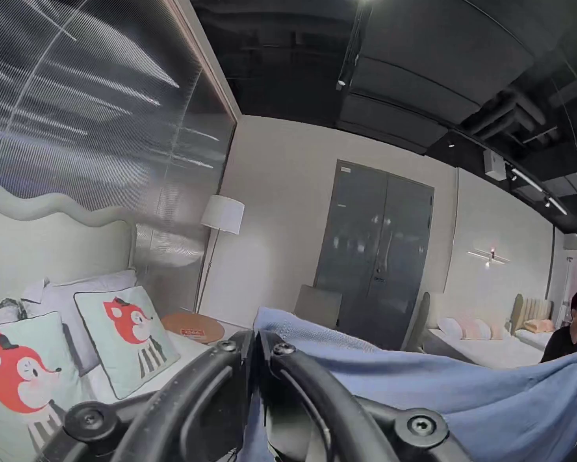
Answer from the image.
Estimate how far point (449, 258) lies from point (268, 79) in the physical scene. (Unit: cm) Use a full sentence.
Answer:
The distance of point (268, 79) from point (449, 258) is about 364 centimetres.
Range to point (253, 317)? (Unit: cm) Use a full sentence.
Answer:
From the lens, point (253, 317) is about 260 centimetres away.
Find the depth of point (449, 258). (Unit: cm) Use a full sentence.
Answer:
Point (449, 258) appears at a camera distance of 265 centimetres.
